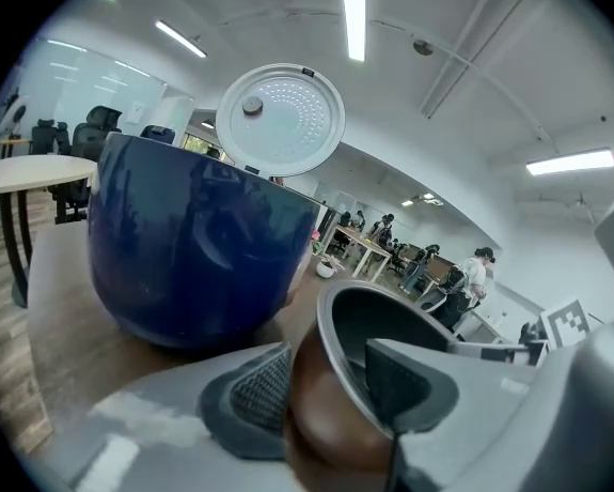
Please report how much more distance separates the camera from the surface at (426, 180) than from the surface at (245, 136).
The surface at (426, 180) is farther by 1.90 m.

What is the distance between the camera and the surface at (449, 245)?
The camera is 3.61 m from the surface at (449, 245).

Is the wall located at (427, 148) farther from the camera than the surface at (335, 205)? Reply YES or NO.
NO

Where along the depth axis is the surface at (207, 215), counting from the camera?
0.10 m.

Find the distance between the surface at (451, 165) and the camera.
I'd say 2.00 m.

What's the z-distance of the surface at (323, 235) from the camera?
It's about 2.93 m away.

